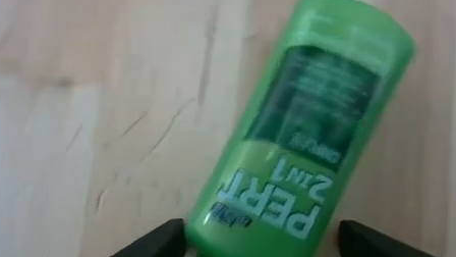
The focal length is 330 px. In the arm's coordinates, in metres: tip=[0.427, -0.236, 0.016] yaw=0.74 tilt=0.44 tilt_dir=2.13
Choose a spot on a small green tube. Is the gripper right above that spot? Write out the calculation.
Small green tube: at (295, 167)
Going straight down, the gripper lands at: (262, 232)
Offset right in the picture: about 0.003 m
Offset up in the picture: about 0.018 m
Picture right, in the arm's axes = (cos(yaw), sin(yaw)) = (cos(0.74), sin(0.74)) = (0.738, 0.674)
Picture up, in the arm's axes = (-sin(yaw), cos(yaw)) = (-0.674, 0.738)
Move = offset right * picture right + offset up * picture up = 0.003 * (0.738, 0.674) + 0.018 * (-0.674, 0.738) = (-0.010, 0.015) m
Target = tip + move = (0.427, -0.236) + (-0.010, 0.015) = (0.417, -0.221) m
Length of the move = sqrt((-0.010)^2 + 0.015^2) = 0.018 m
Lined up (within 0.02 m)? 0.018 < 0.02, so yes
